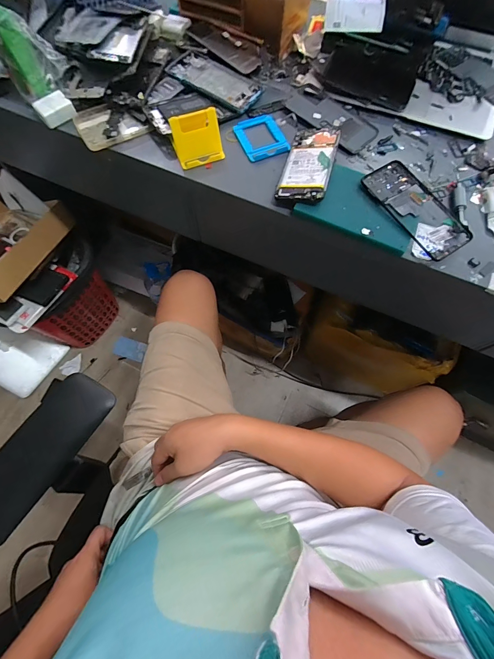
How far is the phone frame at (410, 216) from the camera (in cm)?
44.7
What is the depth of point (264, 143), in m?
0.51
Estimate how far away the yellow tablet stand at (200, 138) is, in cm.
47.3
